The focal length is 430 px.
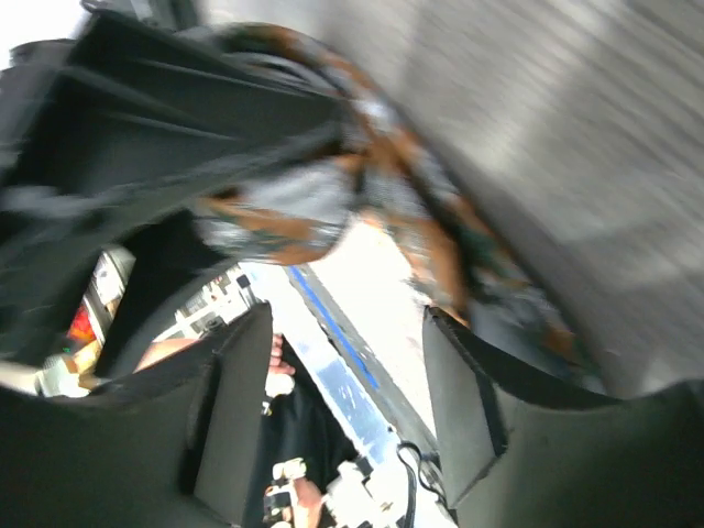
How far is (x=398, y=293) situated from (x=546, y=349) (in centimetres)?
10.1

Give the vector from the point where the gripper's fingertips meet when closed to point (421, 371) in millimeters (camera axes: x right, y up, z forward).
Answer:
(42, -43, 96)

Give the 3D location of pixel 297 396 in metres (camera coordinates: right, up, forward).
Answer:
(-0.129, -0.306, 0.989)

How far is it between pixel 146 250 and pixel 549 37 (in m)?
0.156

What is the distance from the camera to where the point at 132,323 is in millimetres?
164

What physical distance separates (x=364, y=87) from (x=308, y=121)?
2.1 centimetres

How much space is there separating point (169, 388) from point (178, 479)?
1.5cm

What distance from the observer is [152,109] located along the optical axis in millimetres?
124

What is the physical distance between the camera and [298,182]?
138 millimetres

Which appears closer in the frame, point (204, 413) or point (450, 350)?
point (204, 413)

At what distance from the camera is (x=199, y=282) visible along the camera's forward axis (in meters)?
0.173

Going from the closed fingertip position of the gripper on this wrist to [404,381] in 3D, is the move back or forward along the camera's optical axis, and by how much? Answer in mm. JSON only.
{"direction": "forward", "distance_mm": 140}

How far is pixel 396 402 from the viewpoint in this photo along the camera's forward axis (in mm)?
336

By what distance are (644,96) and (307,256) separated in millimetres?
121

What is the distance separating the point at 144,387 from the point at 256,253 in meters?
0.095

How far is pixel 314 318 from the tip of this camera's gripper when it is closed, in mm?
292

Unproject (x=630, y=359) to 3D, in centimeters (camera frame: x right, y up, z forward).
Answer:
(6.6, -2.3, 10.2)

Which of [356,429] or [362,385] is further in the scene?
[356,429]

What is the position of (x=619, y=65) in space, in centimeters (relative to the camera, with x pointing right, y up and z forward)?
(4.3, 3.2, 7.0)

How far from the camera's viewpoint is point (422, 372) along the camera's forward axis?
0.801ft

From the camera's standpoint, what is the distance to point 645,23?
0.064 m

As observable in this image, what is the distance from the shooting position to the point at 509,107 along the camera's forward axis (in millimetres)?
93

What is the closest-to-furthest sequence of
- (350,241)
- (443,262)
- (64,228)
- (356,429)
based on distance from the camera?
(64,228), (443,262), (350,241), (356,429)

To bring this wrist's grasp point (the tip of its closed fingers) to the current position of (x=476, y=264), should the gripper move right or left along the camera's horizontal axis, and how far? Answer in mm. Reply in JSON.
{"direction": "right", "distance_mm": 38}

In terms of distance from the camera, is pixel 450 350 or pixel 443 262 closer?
pixel 450 350

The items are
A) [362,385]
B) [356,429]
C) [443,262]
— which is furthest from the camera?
[356,429]

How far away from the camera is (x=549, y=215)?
3.93 inches
